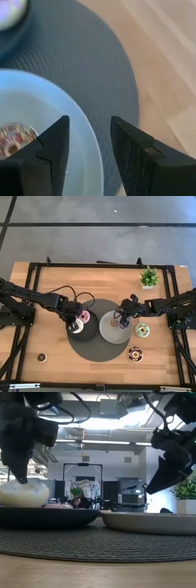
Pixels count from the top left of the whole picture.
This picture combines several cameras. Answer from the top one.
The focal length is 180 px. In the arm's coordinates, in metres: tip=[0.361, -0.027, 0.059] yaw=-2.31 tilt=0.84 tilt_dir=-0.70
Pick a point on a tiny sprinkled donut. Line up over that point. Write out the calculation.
Tiny sprinkled donut: pixel (12, 140)
Spot straight below the gripper: (89, 145)
Error right in the image ≈ -0.066 m
Error up in the image ≈ 0.003 m
Image right, in the arm's axes = (cos(yaw), sin(yaw)) = (cos(-2.31), sin(-2.31)) = (-0.674, -0.739)
Image up, in the arm's axes = (-sin(yaw), cos(yaw)) = (0.739, -0.674)
Move = error right * image right + error up * image up = -0.066 * (-0.674, -0.739) + 0.003 * (0.739, -0.674) = (0.047, 0.047) m
Target = tip + move = (0.361, -0.027) + (0.047, 0.047) = (0.408, 0.020) m
Length of the move = sqrt(0.047^2 + 0.047^2) = 0.066 m
Lined up before the move (within 0.02 m)? 0.066 >= 0.02, so no
